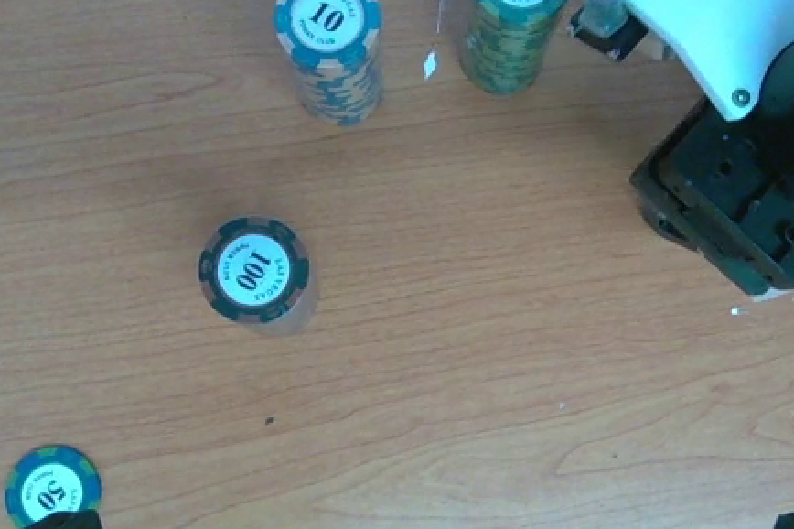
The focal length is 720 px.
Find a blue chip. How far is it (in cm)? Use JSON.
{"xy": [55, 478], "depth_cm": 30.6}
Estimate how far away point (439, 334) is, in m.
0.326
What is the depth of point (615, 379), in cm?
32.9
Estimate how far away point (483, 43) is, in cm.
29.8
